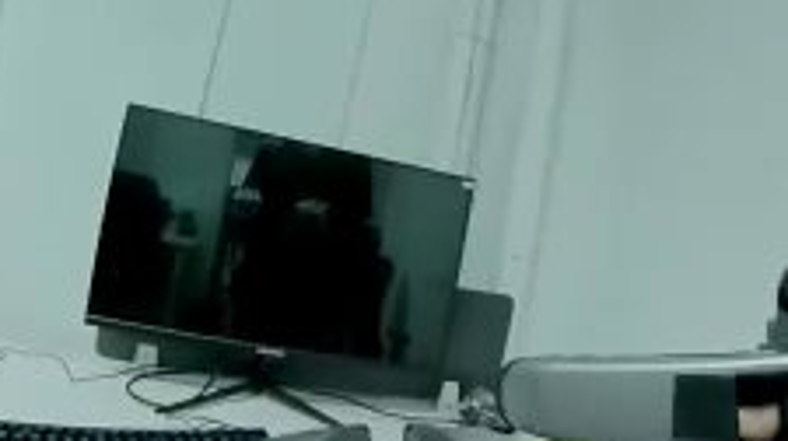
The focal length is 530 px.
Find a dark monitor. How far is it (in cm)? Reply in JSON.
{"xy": [243, 243], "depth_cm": 84.9}
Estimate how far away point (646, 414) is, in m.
0.14
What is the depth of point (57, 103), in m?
0.97
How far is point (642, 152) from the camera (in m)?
1.12
